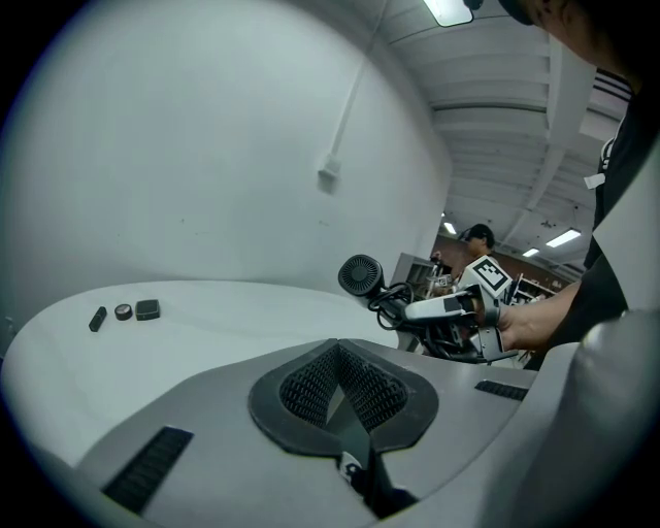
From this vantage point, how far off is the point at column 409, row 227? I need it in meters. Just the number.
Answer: 1.35
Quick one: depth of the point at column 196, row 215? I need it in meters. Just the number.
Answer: 0.43
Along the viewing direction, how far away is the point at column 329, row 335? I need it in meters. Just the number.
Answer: 0.46
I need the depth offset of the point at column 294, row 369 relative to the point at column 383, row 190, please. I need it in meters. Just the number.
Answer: -0.89
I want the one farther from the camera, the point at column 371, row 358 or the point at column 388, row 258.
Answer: point at column 388, row 258
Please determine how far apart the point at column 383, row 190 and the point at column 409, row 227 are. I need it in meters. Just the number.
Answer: 0.58
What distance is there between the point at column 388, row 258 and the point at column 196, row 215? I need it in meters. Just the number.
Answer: 1.28
